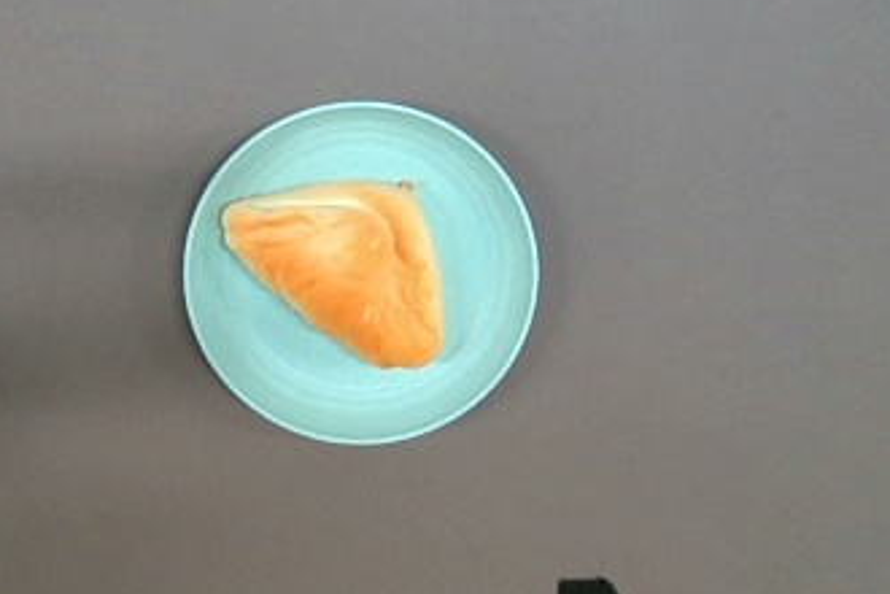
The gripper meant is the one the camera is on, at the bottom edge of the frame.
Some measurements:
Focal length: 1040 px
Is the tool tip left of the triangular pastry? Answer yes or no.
yes

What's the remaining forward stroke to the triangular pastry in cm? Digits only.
40.8

